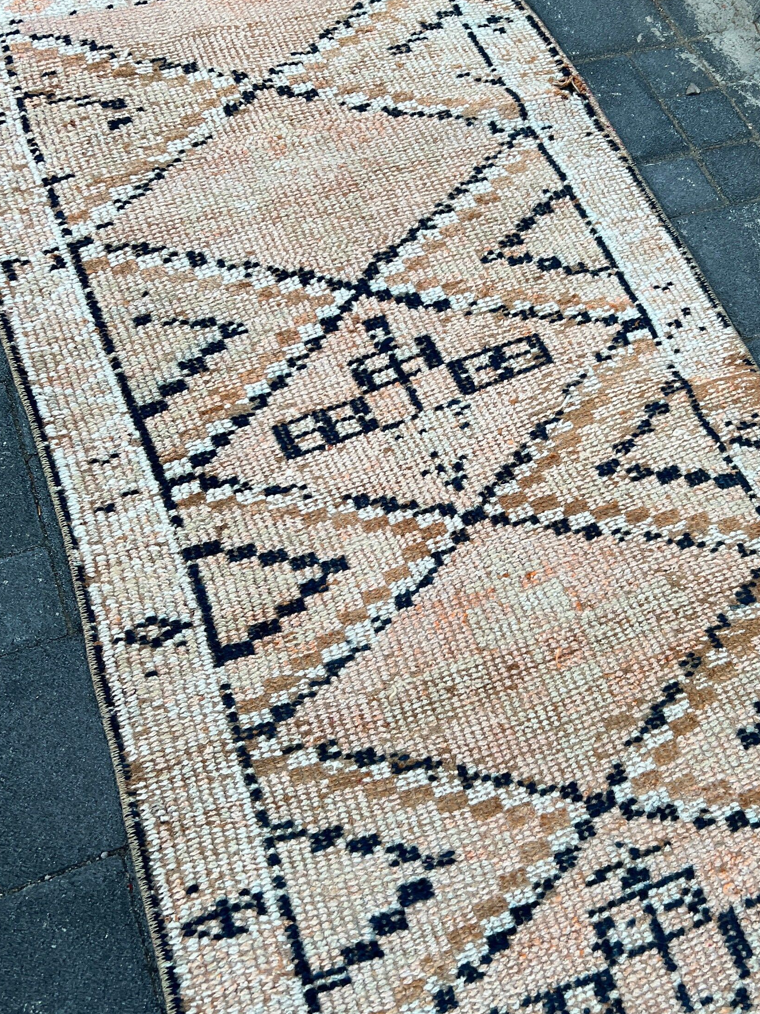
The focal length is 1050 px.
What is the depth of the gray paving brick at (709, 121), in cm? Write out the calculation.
Opposite edges: (673, 103), (747, 133)
True size ≈ 22.5 cm
Apparent size = √((747 − 673)² + (133 − 103)²) = 80 px
Distance = focal length × true size / apparent size = 1050 × 22.5 / 80 = 295.3 cm
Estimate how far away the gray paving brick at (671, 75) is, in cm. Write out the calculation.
Opposite edges: (638, 71), (706, 71)
True size ≈ 19.6 cm
Apparent size = 706 − 638 = 68 px
Distance = focal length × true size / apparent size = 1050 × 19.6 / 68 = 302.6 cm
